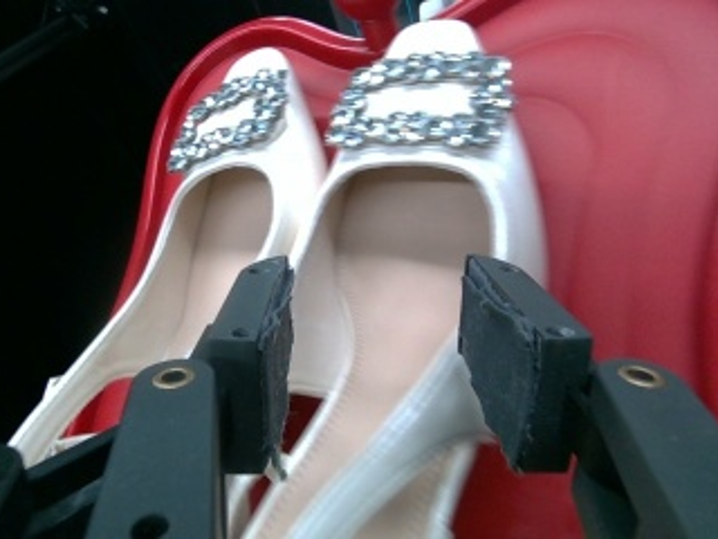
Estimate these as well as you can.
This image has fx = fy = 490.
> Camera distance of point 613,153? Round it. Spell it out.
Eighteen centimetres
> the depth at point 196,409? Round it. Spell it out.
Six centimetres
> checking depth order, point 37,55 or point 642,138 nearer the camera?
Point 642,138
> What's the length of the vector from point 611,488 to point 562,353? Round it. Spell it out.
Two centimetres
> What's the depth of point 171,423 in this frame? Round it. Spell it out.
Six centimetres
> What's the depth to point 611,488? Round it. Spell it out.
Seven centimetres
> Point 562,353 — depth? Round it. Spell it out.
Eight centimetres
